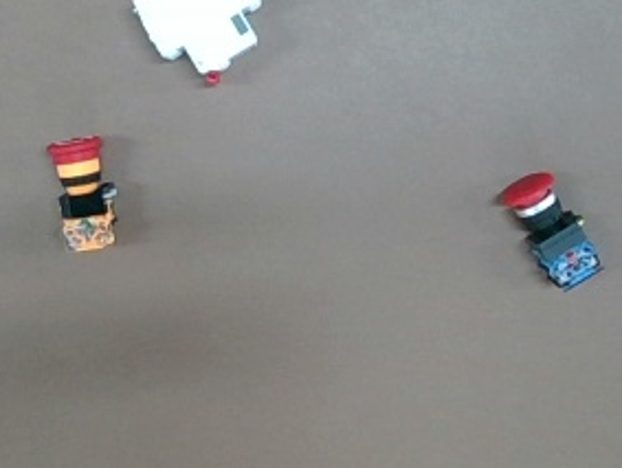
> depth of pixel 34,286
around 24.2 inches
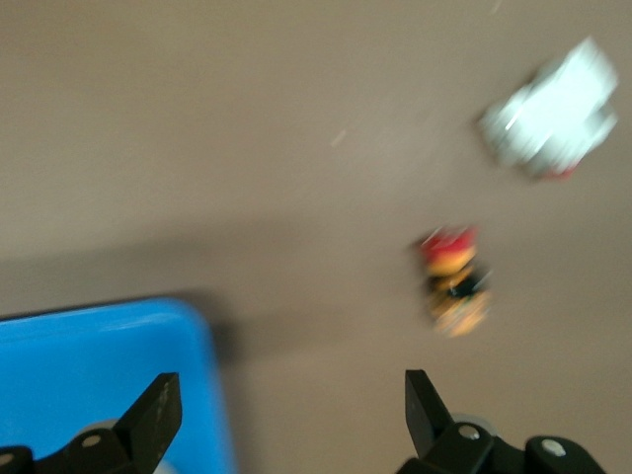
> depth of pixel 527,249
around 13.0 inches
